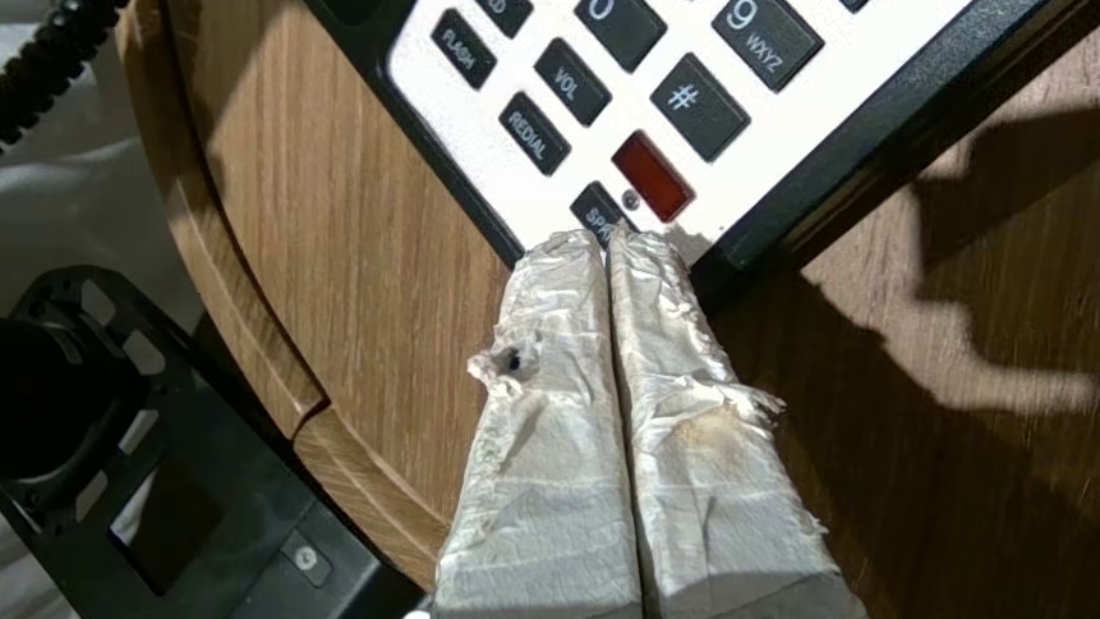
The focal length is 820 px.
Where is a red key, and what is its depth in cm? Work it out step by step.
Pixel: (654, 177)
Opposite edges: (624, 143), (680, 210)
Size in pixels = √((680 - 624)² + (210 - 143)²) = 87 px
Actual size ≈ 1.5 cm
Distance from the camera = focal length × actual size / size in pixels = 820 × 1.5 / 87 = 14.1 cm
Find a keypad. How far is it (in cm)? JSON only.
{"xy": [680, 10], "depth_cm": 13.0}
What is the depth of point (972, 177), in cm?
14.7
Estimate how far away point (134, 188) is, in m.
0.54
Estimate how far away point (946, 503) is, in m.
0.16
